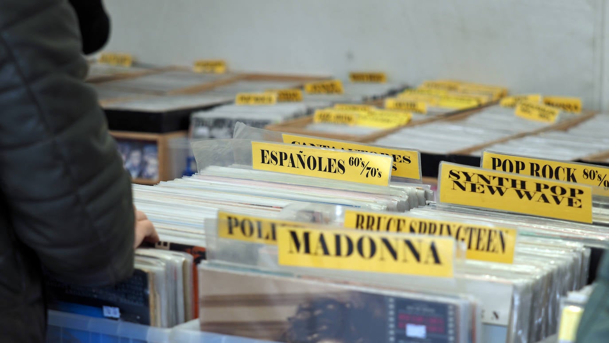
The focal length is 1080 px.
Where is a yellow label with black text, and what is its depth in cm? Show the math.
Position in the image: (366, 251)
Opposite edges: (277, 245), (454, 258)
Span in the image = sqrt((454 - 277)^2 + (258 - 245)^2) = 177 px
True span ≈ 19.5 cm
Depth = focal length * true span / span in the image = 1080 * 19.5 / 177 = 119.0 cm
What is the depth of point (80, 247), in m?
1.159
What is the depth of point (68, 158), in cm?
113.3
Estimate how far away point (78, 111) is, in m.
1.137
